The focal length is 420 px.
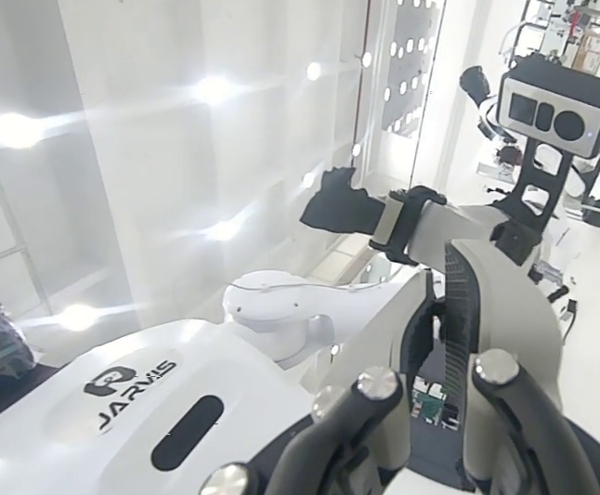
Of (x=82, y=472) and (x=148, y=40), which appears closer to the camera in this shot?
(x=82, y=472)

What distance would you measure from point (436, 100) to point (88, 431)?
7.644 m

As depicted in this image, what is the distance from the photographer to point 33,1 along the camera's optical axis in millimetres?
3980

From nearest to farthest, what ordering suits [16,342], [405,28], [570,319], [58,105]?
1. [16,342]
2. [570,319]
3. [58,105]
4. [405,28]

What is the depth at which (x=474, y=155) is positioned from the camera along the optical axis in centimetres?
682.5

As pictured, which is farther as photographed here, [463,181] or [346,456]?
[463,181]

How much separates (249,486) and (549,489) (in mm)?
51

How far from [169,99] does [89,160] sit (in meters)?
0.948

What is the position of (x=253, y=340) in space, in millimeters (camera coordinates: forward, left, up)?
(562, 50, -118)

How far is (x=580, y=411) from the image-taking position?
2.241m

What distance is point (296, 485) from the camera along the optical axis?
0.229ft

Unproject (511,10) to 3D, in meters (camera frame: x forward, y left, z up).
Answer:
(6.155, -3.382, 3.875)

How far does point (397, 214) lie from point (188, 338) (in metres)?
0.294

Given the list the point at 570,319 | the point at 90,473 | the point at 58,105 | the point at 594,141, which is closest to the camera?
the point at 594,141

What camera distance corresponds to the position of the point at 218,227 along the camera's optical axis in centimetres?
585.6

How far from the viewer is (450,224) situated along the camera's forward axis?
0.243 meters

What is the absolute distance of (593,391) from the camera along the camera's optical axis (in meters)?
2.146

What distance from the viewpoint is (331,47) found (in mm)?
6444

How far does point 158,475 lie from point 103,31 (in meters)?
4.607

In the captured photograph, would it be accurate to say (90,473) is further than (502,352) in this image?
Yes

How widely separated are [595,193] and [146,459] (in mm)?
2976

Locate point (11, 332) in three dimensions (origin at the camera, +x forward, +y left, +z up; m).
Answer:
(0.534, 0.271, -0.089)

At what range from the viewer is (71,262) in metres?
4.843
